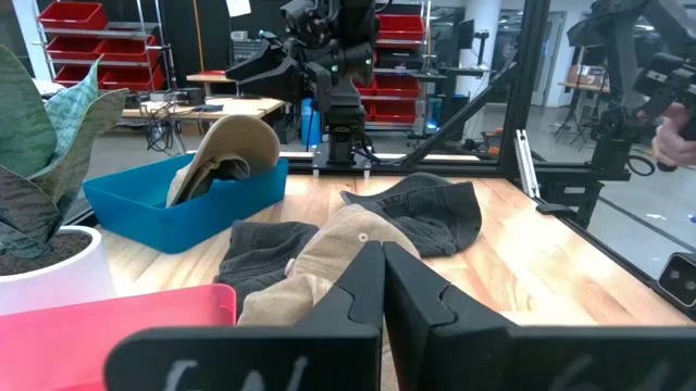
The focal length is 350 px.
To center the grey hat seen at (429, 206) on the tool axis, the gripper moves 4.1 inches right and 5.3 inches down.
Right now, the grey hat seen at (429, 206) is 16.8 inches from the gripper tips.
